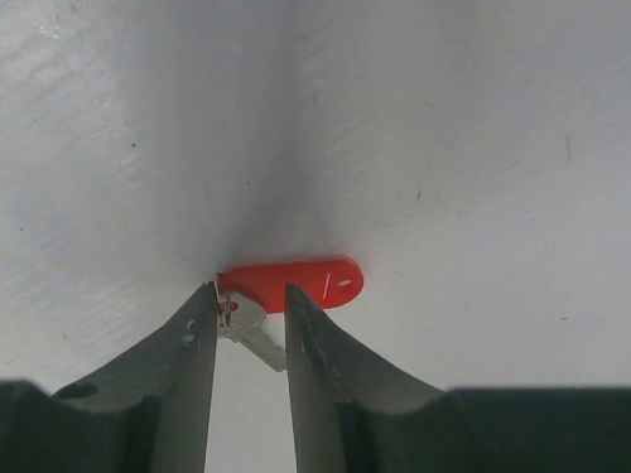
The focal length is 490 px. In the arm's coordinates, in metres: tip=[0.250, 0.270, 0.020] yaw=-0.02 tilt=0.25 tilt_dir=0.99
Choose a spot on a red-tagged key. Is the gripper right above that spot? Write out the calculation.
Red-tagged key: at (335, 280)
Where the gripper would land: (247, 284)
Error right in the image ≈ 0.028 m
Error up in the image ≈ -0.002 m
Image right, in the arm's axes = (cos(yaw), sin(yaw)) = (cos(-0.02), sin(-0.02)) = (1.000, -0.020)
Image up, in the arm's axes = (-sin(yaw), cos(yaw)) = (0.020, 1.000)
Move = error right × image right + error up × image up = 0.028 × (1.000, -0.020) + (-0.002) × (0.020, 1.000) = (0.028, -0.003) m
Target = tip + move = (0.250, 0.270) + (0.028, -0.003) = (0.278, 0.267) m
Distance to move = √(0.028² + (-0.003)²) = 0.028 m
Lined up (within 0.02 m)? 0.028 ≥ 0.02, so no
